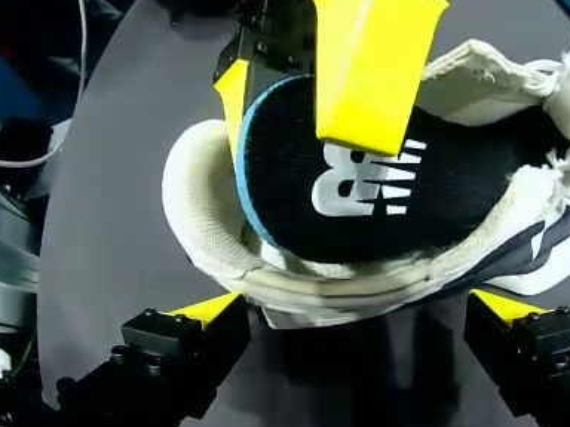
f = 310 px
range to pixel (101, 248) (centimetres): 23.0
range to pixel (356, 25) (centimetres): 5.0
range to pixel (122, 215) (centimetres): 23.5
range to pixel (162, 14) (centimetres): 34.2
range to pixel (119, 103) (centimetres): 28.9
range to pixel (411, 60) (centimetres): 5.7
